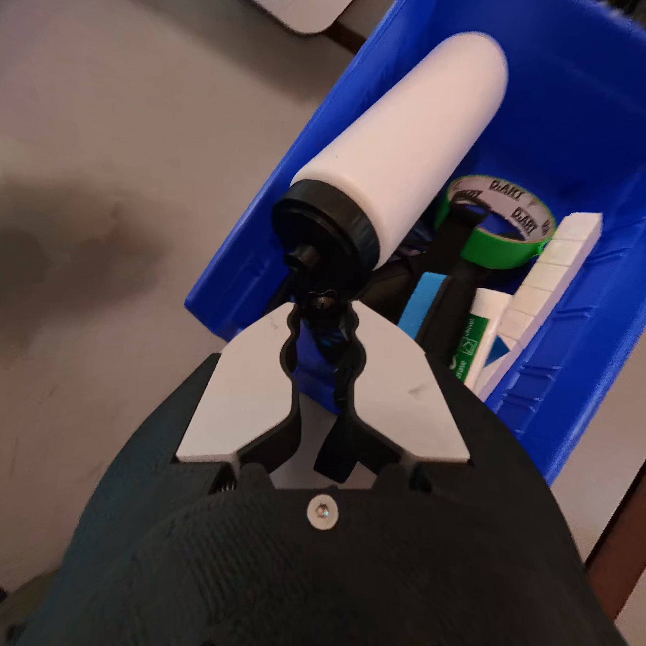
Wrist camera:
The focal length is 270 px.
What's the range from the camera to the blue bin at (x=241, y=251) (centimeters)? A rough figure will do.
16
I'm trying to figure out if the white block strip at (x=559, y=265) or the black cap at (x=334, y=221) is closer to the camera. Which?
black cap
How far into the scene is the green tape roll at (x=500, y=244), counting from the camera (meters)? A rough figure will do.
0.19
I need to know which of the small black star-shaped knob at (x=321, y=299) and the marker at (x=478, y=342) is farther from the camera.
marker
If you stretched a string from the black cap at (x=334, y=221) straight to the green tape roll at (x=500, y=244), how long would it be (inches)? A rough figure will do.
5
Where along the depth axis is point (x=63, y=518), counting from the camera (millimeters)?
236
